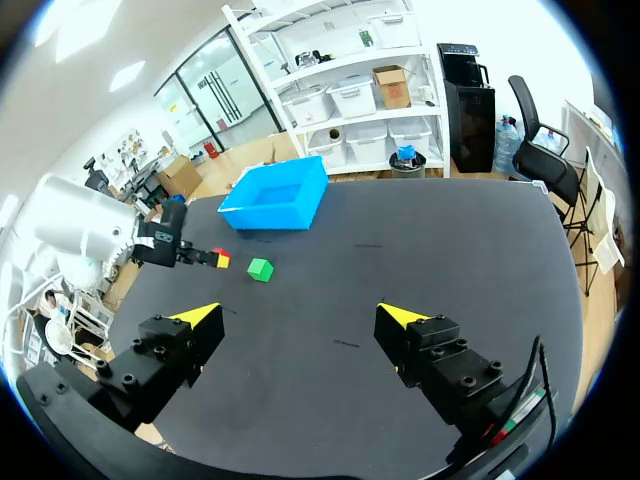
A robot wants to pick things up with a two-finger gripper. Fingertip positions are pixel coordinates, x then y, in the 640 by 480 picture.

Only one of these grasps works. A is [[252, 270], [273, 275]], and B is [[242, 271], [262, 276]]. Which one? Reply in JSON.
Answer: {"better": "A", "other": "finger_hits_object"}

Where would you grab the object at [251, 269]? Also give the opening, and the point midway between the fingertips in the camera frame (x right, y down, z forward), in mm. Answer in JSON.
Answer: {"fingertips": [[257, 291], [268, 256]], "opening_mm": 75, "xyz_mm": [-81, 72, 373]}

